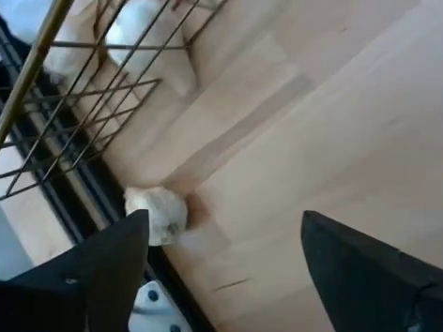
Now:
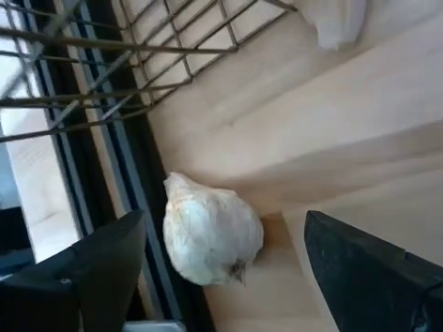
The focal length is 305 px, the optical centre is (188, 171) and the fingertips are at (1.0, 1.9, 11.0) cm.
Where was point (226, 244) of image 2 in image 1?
[161, 215]
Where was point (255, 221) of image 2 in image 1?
[179, 200]
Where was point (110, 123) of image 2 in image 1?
[78, 167]
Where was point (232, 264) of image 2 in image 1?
[167, 226]
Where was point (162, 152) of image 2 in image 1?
[118, 176]
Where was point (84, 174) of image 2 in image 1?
[69, 203]
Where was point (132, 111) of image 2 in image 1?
[91, 155]
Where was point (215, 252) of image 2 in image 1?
[155, 221]
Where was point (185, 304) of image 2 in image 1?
[155, 265]
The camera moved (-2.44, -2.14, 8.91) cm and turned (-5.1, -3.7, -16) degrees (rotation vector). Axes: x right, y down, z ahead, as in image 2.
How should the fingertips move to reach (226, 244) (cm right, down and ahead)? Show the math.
Same point in image 1: (161, 215)
Lens distortion: small
Without the rotation = (161, 215) rotated by (5.1, 3.7, 16) degrees = (173, 181)
Parallax in y = 181 - 244 = -63 px
Pixels from centre = 181 - 171 = 10 px
Depth = (focal length * move down - pixels from centre * move ahead) / parallax = (305 * (-2.14) - 10 * 8.91) / (-63) = (-652.7 - 89.1) / (-63) = -741.8 / (-63) = 11.8 cm
Right of the camera = (x - centre x) * depth / focal length = (226 - 188) * 11.8 / 305 = 1.5 cm
Down from the camera = (y - centre y) * depth / focal length = (244 - 171) * 11.8 / 305 = 2.8 cm
From the fingertips = (right, down, depth) - fingertips = (1.5, 2.8, 11.8) - (1.0, 1.9, 11.0) = (0.5, 0.9, 0.8) cm
Between the fingers? maybe
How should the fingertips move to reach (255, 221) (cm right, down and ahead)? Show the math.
Same point in image 1: (179, 200)
Lens distortion: small
Without the rotation = (179, 200) rotated by (5.1, 3.7, 16) degrees = (195, 172)
Parallax in x = 195 - 255 = -60 px
Pixels from centre = 195 - 188 = 7 px
Depth = (focal length * move right - pixels from centre * move ahead) / parallax = (305 * (-2.44) - 7 * 8.91) / (-60) = (-744.2 - 62.37) / (-60) = -806.57 / (-60) = 13.4 cm
Right of the camera = (x - centre x) * depth / focal length = (255 - 188) * 13.4 / 305 = 2.9 cm
Down from the camera = (y - centre y) * depth / focal length = (221 - 171) * 13.4 / 305 = 2.2 cm
From the fingertips = (right, down, depth) - fingertips = (2.9, 2.2, 13.4) - (1.0, 1.9, 11.0) = (1.9, 0.3, 2.4) cm
Between the fingers? no
